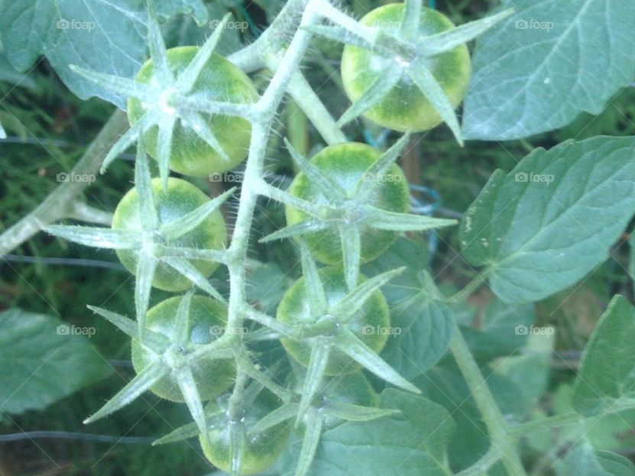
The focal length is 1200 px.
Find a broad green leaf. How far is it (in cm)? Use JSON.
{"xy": [571, 17], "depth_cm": 25.2}
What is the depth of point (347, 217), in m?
0.193
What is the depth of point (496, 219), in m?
0.247
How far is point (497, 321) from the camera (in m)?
0.351
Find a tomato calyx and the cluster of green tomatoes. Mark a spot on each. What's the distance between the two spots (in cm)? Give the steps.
Tomato calyx: pixel (348, 206), depth ≈ 19.3 cm
Cluster of green tomatoes: pixel (318, 223), depth ≈ 19.6 cm
Gap across the image ≈ 0.6 cm
Depth gap = 19.6 − 19.3 = 0.3 cm
Distance = √(gap across the image² + depth gap²) = √(0.6² + 0.3²) = 0.7 cm
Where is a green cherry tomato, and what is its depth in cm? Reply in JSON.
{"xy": [218, 125], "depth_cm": 20.5}
